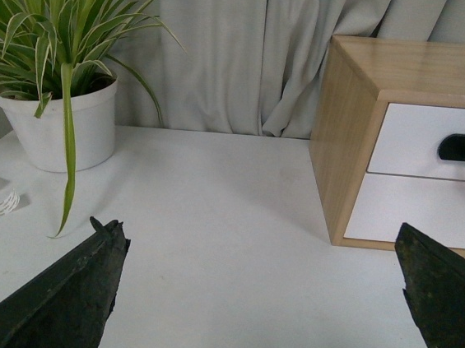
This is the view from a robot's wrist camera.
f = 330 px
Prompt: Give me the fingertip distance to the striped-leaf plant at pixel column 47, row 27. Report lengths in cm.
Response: 34.3cm.

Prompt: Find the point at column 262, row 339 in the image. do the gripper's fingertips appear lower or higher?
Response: Higher.

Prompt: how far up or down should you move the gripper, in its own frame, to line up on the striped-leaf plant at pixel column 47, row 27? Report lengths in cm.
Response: Up 3.1cm.

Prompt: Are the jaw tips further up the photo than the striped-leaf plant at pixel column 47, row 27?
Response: No.

